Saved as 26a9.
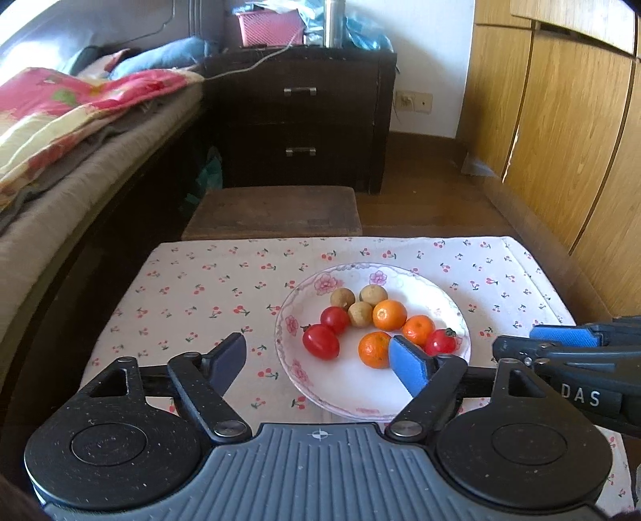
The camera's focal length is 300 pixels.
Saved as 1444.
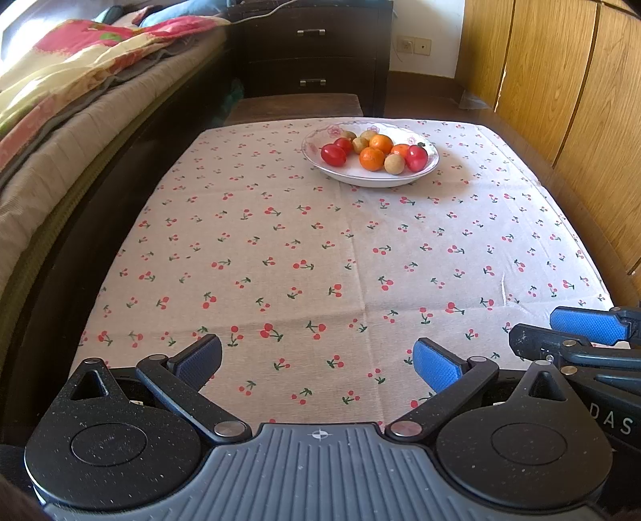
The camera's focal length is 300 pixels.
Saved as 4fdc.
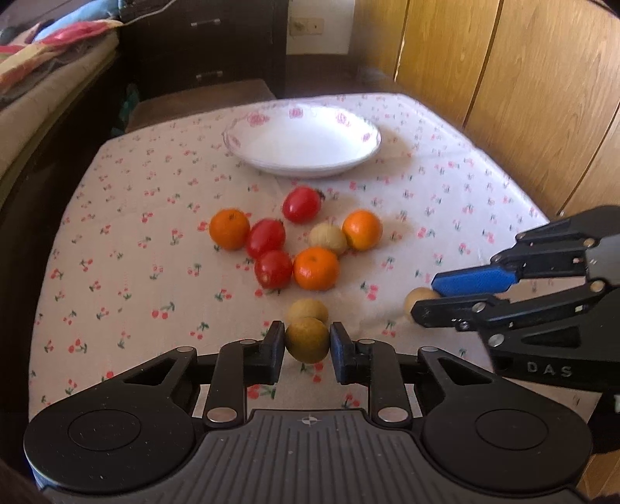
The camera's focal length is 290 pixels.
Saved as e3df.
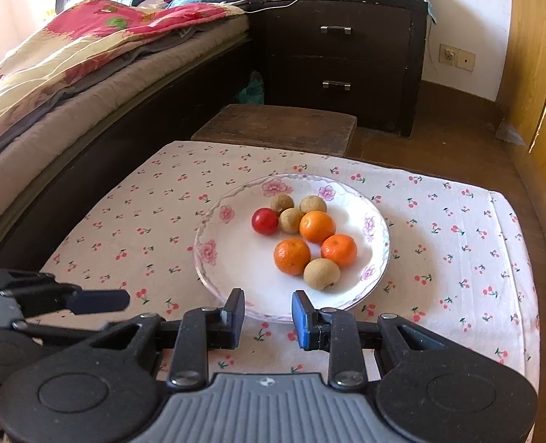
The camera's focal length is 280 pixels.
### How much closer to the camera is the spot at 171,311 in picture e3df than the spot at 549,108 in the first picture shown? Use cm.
35.8 centimetres

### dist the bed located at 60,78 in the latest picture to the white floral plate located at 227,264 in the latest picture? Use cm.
40.0 centimetres

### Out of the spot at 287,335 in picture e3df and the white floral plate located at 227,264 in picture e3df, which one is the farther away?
the white floral plate located at 227,264 in picture e3df

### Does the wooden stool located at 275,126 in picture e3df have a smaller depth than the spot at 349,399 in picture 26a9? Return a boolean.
false

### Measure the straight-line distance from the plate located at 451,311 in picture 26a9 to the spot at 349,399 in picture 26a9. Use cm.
13.8 centimetres

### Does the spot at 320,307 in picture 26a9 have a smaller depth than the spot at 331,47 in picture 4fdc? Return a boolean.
true

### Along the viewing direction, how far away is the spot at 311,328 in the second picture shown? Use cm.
24.2 centimetres

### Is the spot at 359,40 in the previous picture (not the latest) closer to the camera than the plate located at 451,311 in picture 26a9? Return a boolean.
false

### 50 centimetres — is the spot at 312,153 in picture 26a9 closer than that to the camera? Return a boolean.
false

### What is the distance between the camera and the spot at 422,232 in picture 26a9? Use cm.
87.7 centimetres

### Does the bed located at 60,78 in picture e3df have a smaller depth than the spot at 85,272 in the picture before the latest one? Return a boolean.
false

